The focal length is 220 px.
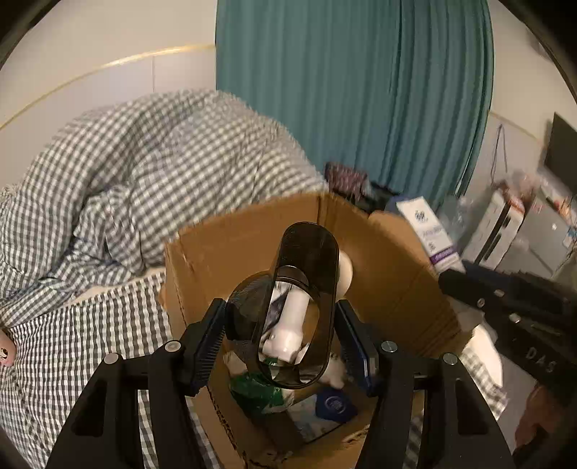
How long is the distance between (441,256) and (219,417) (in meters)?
0.191

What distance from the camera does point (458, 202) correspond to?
1.183m

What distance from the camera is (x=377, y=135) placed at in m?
1.756

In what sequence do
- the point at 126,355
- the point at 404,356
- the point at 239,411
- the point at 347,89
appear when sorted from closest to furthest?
the point at 404,356 < the point at 239,411 < the point at 126,355 < the point at 347,89

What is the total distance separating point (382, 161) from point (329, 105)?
2.963ft

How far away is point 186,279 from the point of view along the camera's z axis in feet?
0.817

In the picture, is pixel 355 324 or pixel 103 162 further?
pixel 103 162

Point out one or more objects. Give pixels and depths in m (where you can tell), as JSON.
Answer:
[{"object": "white bottle", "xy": [288, 324], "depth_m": 0.279}, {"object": "rumpled grey-checked duvet", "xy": [144, 173], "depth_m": 0.327}, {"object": "dark translucent plastic holder", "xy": [307, 274]}, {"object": "green packet", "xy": [260, 389], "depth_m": 0.202}, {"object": "open cardboard box", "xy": [379, 260], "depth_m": 0.270}]

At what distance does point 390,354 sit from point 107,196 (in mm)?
422

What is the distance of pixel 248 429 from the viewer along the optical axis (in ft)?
0.494

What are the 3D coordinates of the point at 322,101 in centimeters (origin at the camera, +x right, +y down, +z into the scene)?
(31.6, -106.9, 136.4)

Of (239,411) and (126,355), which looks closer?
(239,411)

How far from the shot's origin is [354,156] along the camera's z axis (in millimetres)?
1847

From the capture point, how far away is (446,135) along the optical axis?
4.256 ft

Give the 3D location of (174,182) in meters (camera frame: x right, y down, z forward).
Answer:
(-0.178, -0.109, 0.334)

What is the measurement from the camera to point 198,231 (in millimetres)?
271

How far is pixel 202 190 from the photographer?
14.22 inches

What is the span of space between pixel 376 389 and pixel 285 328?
22.2cm
